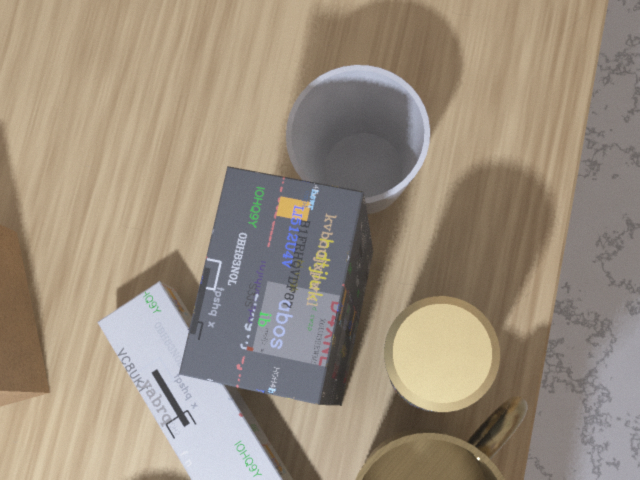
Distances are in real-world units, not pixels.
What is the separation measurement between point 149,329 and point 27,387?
79mm

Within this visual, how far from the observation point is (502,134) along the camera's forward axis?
57.1 centimetres

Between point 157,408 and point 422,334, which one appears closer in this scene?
point 422,334

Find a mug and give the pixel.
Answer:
[445,454]

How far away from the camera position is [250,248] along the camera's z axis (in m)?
0.407

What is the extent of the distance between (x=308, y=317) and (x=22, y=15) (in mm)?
342

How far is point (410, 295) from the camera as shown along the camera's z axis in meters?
0.557

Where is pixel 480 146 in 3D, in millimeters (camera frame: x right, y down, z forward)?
(100, -58, 570)

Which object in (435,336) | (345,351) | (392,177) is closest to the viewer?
(435,336)

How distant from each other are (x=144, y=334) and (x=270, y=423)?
93 mm

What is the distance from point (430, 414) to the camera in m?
0.544

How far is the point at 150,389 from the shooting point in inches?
20.57

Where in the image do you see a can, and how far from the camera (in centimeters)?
[441,354], 41.7 centimeters

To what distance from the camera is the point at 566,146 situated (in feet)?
1.856

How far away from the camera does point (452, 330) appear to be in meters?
0.419

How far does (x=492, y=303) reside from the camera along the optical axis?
55.2 centimetres

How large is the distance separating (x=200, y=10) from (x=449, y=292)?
0.246 metres

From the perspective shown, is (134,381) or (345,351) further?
(134,381)

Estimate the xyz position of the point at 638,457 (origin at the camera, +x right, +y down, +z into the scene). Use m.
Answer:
(0.389, 0.266, 1.120)
